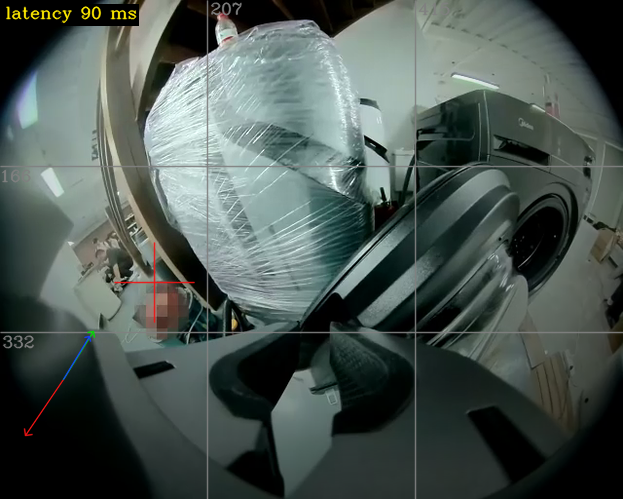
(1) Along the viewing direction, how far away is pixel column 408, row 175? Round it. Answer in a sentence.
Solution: The z-distance from the camera to pixel column 408, row 175 is 65 centimetres.
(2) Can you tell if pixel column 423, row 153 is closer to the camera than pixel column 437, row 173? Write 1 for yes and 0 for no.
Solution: 0
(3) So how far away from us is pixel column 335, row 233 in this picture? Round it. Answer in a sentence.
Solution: Measured from the camera, pixel column 335, row 233 is 34 centimetres away.
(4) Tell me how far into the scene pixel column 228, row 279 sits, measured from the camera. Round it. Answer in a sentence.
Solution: The camera sees pixel column 228, row 279 at a depth of 51 centimetres.
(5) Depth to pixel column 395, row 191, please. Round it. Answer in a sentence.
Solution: Relative to the camera, pixel column 395, row 191 sits at a depth of 110 centimetres.
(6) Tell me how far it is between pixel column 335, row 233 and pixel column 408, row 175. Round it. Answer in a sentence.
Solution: Pixel column 335, row 233 and pixel column 408, row 175 are 65 centimetres apart.
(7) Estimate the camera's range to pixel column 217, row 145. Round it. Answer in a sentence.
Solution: Pixel column 217, row 145 appears at a camera distance of 24 centimetres.
